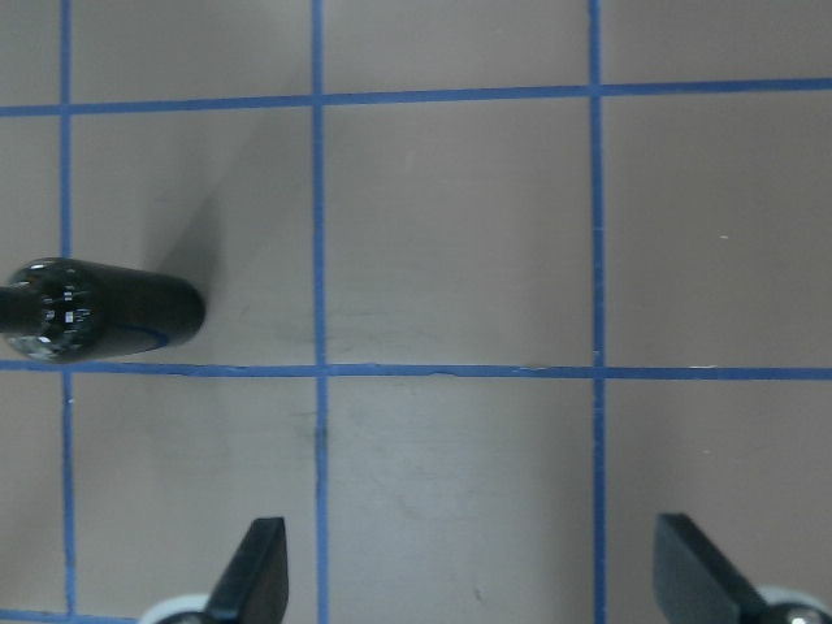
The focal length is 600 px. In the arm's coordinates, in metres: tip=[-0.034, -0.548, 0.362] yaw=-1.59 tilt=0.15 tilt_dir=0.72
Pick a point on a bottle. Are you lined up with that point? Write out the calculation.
Bottle: at (68, 311)
Going straight down, the gripper lands at: (478, 383)
Gap right in the image ≈ -0.255 m
Gap up in the image ≈ 0.063 m
Image right, in the arm's axes = (cos(yaw), sin(yaw)) = (cos(-1.59), sin(-1.59)) = (-0.019, -1.000)
Image up, in the arm's axes = (-sin(yaw), cos(yaw)) = (1.000, -0.019)
Move = gap right × image right + gap up × image up = -0.255 × (-0.019, -1.000) + 0.063 × (1.000, -0.019) = (0.068, 0.254) m
New position = tip + move = (-0.034, -0.548) + (0.068, 0.254) = (0.034, -0.294) m
Distance to move = √(0.068² + 0.254²) = 0.263 m
Lined up (within 0.02 m)? 0.263 ≥ 0.02, so no
